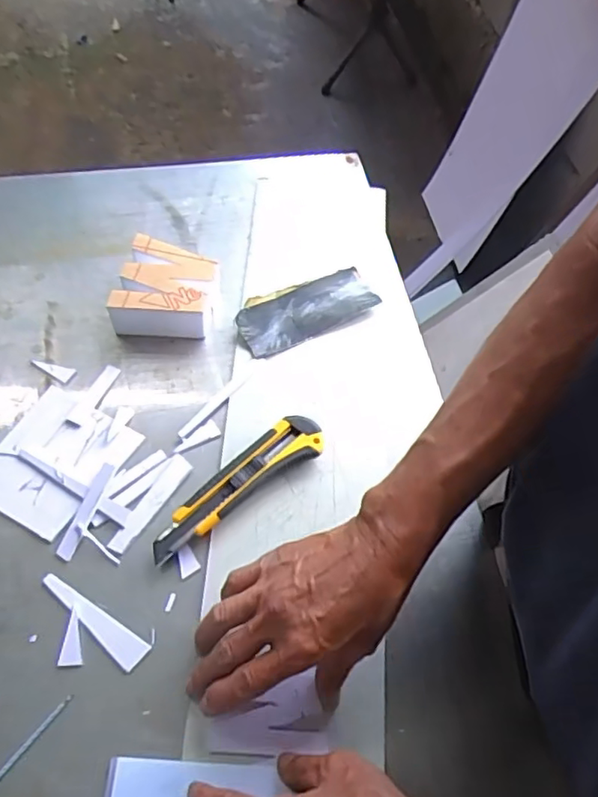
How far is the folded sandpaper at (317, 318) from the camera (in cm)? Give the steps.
Edges: (239, 339), (368, 284)
Physical span across the line of sight ~ 13.5 cm
Span in the image = sqrt((368 - 239)**2 + (339 - 284)**2) = 140 px
Focal length ~ 590 px
Distance = focal length * physical span / span in the image = 590 * 13.5 / 140 = 56.9 cm
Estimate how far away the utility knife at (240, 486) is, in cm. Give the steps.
Edges: (152, 547), (320, 427)
Physical span across the line of sight ~ 16.7 cm
Span in the image = sqrt((320 - 152)**2 + (547 - 427)**2) = 206 px
Distance = focal length * physical span / span in the image = 590 * 16.7 / 206 = 47.8 cm
